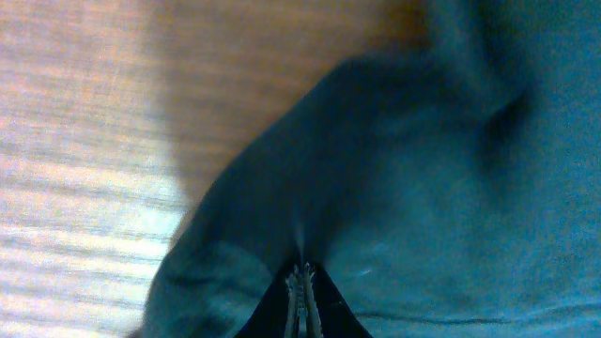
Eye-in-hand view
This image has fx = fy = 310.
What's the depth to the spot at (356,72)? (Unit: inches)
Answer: Roughly 3.0 inches.
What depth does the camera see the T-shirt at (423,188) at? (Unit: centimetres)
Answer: Close to 9.0 centimetres.
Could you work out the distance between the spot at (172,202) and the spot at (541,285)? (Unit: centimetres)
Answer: Estimated: 13.2 centimetres.
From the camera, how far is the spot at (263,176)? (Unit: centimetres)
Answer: Approximately 8.6 centimetres.
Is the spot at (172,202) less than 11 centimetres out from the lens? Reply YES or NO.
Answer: YES
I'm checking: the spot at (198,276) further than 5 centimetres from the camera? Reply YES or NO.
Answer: YES
